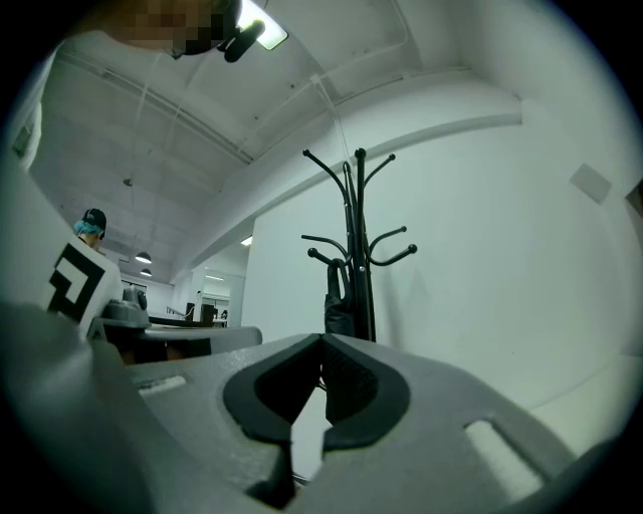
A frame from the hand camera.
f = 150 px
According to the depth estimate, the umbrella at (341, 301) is 30.6 cm from the camera.
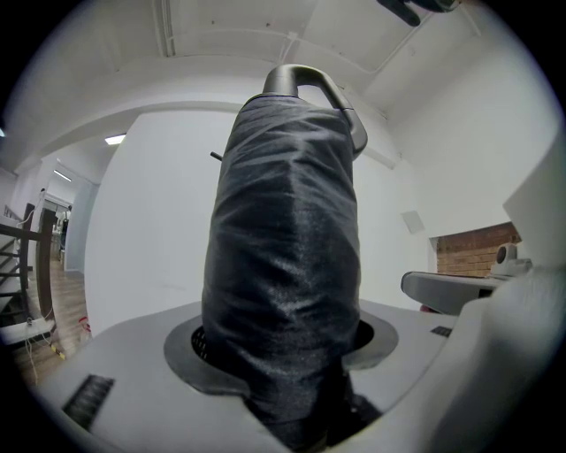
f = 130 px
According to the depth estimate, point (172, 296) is 47.7 cm from the camera.
